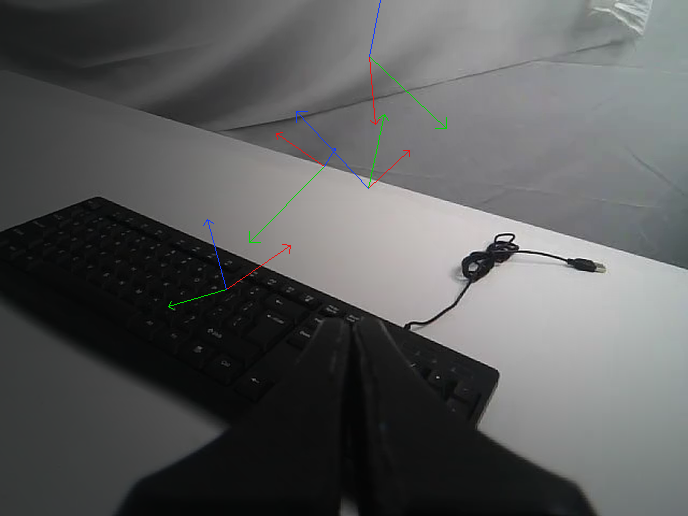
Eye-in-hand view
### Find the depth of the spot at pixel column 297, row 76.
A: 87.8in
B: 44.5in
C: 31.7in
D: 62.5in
B

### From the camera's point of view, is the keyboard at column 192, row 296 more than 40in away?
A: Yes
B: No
B

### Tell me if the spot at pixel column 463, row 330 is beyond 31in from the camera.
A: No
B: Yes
A

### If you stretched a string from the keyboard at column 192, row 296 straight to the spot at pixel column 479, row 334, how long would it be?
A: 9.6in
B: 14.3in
A

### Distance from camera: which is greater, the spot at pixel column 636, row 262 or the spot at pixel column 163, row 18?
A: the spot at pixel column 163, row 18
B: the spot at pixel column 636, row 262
A

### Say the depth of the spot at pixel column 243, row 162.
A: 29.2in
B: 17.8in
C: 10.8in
A

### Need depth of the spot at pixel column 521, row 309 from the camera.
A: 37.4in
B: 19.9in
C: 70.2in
B

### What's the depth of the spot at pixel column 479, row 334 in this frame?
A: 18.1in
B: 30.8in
A

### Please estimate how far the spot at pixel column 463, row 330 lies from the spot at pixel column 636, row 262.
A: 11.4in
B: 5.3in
A

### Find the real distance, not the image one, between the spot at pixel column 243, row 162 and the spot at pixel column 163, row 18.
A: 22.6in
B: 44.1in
A

